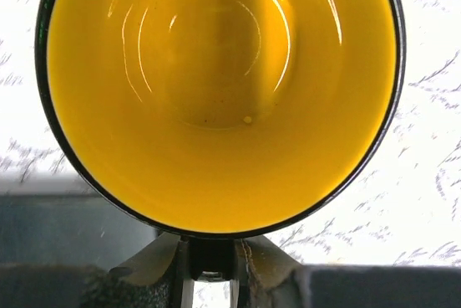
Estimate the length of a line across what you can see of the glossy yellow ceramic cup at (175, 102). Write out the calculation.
True size: about 8.7 cm
Edges: (42, 102), (397, 102)
Size in pixels = 397 - 42 = 355 px
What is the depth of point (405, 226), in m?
0.28
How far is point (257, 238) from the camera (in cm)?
10.0
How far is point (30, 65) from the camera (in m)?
0.22
